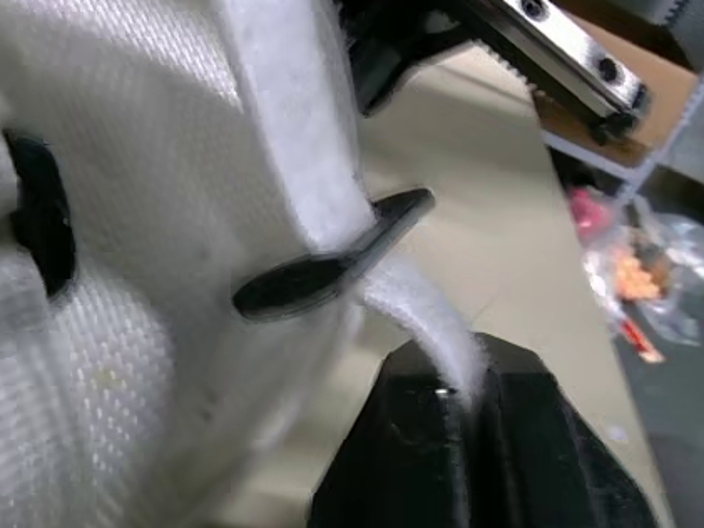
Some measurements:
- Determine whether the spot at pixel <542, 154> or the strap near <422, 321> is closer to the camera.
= strap near <422, 321>
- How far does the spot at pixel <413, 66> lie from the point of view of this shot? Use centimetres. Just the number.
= 15.4
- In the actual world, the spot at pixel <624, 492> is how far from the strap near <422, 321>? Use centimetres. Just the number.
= 2.7
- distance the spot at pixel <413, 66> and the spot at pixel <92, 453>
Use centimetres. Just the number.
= 11.4
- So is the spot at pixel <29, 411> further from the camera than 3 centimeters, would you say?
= Yes.
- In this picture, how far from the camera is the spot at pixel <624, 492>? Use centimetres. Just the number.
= 6.1
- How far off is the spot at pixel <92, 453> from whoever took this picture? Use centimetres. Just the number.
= 7.3
